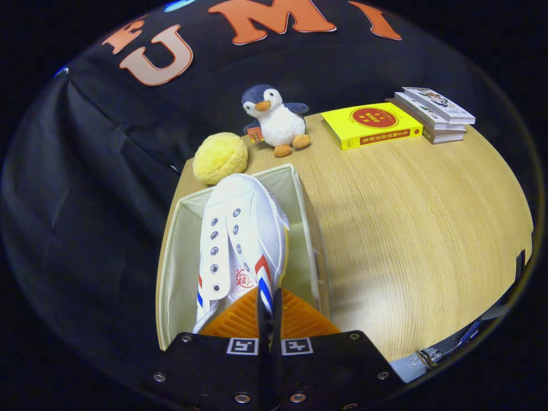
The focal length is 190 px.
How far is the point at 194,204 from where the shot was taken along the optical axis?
11.27 inches

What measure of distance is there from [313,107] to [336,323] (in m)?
0.755

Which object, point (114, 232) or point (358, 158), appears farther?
point (114, 232)

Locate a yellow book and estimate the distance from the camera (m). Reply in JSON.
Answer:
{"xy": [371, 127], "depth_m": 0.398}

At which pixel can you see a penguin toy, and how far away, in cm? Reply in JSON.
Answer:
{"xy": [275, 120], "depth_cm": 42.6}

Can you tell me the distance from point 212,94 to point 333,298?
2.653 feet

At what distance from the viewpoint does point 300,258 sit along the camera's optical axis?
11.87 inches

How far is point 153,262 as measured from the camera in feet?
2.544

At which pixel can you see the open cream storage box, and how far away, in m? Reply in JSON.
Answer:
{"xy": [172, 269], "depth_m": 0.218}

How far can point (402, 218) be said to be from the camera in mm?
286

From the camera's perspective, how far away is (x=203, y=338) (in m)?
0.061

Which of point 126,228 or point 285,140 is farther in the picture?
point 126,228

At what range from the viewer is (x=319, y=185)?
1.301 feet

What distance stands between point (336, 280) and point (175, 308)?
0.250 meters

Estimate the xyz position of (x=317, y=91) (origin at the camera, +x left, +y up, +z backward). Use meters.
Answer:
(-0.162, 0.485, -0.554)

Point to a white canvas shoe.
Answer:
(240, 240)

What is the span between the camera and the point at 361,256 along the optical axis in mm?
280

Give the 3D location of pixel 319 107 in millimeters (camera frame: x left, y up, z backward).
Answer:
(-176, 434, -616)

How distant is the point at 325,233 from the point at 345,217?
0.052 meters

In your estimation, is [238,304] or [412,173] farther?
[412,173]

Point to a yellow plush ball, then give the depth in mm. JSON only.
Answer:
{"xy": [220, 157], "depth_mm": 436}

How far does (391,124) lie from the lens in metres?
0.383
